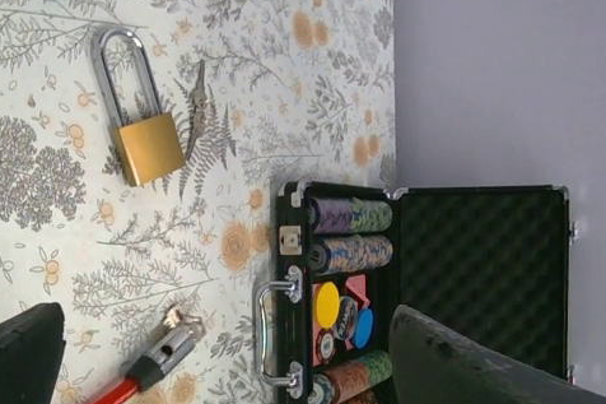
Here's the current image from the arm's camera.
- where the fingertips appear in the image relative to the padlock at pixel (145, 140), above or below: below
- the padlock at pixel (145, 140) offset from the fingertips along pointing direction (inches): 9.7
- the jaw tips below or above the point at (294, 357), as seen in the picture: above
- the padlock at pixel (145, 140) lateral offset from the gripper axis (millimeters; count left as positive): 61
